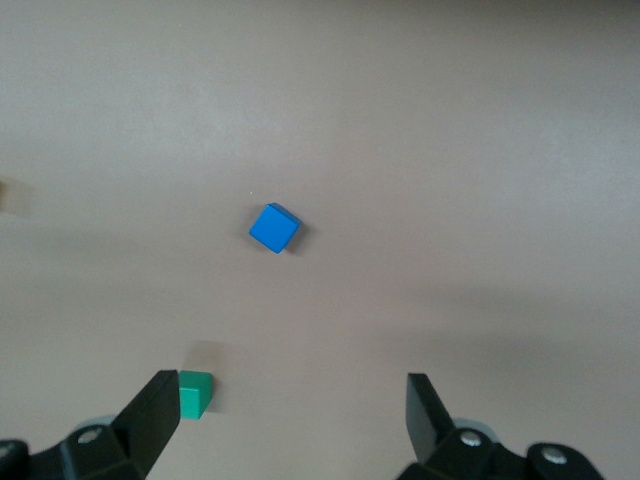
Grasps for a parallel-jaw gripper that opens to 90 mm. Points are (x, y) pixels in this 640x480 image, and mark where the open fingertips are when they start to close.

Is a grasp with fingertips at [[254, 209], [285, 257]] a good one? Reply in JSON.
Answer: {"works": true}

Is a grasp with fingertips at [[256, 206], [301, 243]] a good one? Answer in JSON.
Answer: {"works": true}

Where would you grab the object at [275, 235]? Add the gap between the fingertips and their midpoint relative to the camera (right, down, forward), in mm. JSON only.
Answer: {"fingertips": [[256, 211], [298, 242]], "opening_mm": 72, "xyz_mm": [-63, -21, 544]}

